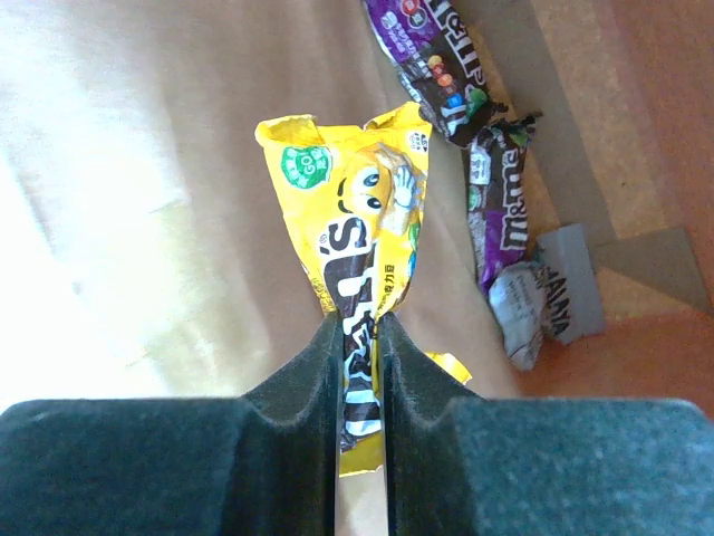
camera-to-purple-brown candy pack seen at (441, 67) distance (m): 0.27
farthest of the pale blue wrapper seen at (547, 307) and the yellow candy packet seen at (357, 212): pale blue wrapper
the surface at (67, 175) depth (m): 0.19
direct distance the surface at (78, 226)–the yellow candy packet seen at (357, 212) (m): 0.14
